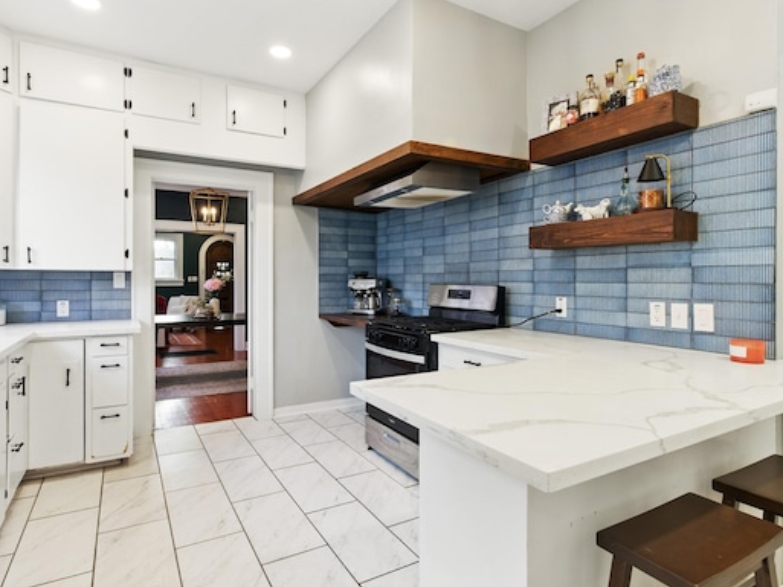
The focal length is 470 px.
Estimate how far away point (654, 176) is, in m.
2.03
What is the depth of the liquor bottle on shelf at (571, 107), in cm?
237.8
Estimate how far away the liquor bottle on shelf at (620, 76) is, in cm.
229.5
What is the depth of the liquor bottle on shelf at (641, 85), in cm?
206.8
